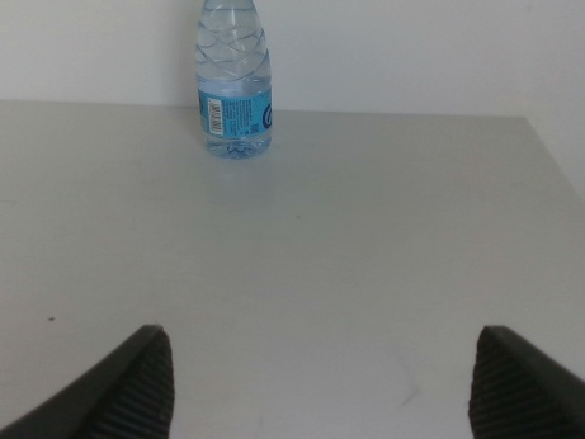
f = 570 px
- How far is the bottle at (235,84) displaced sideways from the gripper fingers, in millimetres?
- left: 59 mm
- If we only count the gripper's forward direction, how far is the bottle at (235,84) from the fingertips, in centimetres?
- about 40.1 cm
